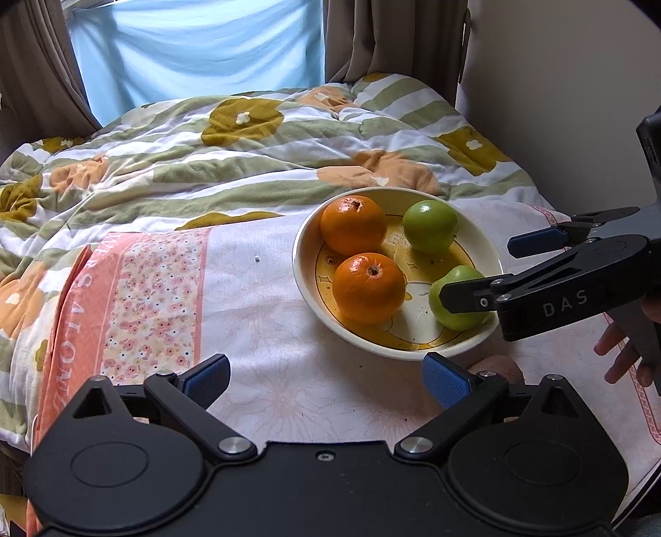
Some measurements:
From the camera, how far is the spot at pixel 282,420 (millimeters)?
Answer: 214
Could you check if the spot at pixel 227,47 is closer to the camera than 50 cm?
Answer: No
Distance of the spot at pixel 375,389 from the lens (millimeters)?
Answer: 229
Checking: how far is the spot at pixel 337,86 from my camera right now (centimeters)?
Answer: 104.2
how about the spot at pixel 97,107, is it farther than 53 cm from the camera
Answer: Yes
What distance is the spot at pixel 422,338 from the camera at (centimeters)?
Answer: 24.8
